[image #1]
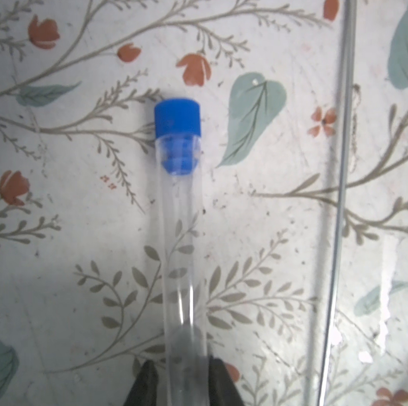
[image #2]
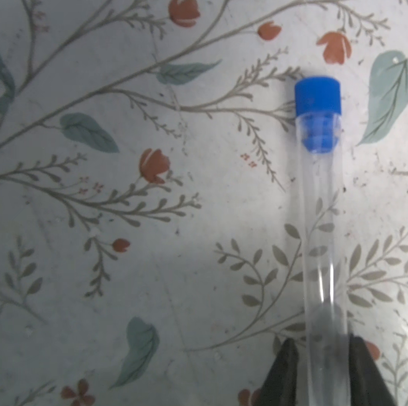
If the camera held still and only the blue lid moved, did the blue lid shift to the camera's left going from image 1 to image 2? no
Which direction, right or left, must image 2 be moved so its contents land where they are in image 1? left
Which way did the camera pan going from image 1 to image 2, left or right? left
